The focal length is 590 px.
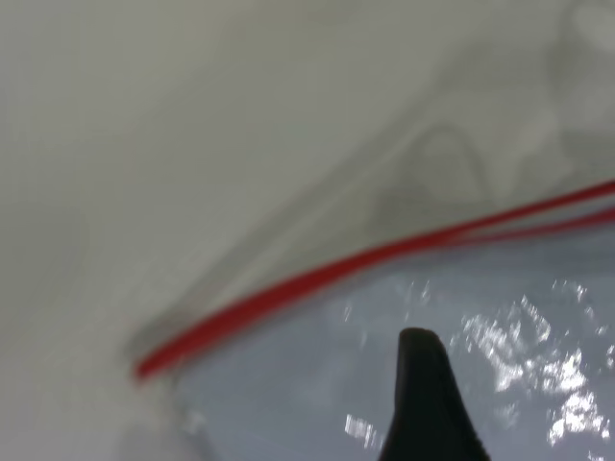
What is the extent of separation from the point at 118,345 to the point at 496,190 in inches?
8.98

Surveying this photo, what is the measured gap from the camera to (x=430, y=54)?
36.3 cm

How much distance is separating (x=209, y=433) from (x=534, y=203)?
0.223m

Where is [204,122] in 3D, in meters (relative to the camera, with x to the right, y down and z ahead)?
(-0.064, -0.067, 0.343)

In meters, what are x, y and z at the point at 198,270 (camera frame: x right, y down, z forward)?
(-0.064, 0.018, 0.326)

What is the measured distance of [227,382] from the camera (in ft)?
1.017

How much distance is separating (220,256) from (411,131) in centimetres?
13.5

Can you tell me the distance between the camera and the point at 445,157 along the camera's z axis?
1.140 feet

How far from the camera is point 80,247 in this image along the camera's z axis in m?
0.321

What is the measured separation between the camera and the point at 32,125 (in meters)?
0.331

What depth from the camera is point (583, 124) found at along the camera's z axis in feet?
1.172

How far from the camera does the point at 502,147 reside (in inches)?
13.80

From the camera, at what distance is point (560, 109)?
1.175ft

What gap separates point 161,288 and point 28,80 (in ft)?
0.463

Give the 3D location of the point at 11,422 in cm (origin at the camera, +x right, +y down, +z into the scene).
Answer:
(-15.2, 9.3, 29.8)

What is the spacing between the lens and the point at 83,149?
0.333 metres

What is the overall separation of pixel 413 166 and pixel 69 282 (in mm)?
202

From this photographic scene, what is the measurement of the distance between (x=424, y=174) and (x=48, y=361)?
0.229 m
